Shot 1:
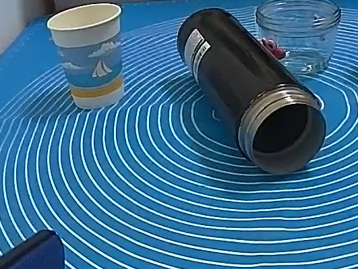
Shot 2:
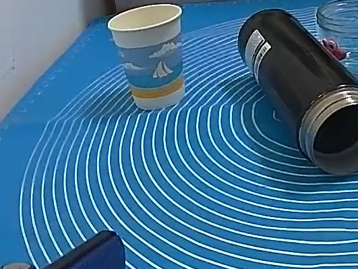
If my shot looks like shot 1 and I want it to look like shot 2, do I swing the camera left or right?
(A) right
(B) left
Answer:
B
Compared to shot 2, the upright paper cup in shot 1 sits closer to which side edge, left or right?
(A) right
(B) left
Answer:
B
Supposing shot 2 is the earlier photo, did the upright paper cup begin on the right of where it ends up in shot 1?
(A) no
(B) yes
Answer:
B
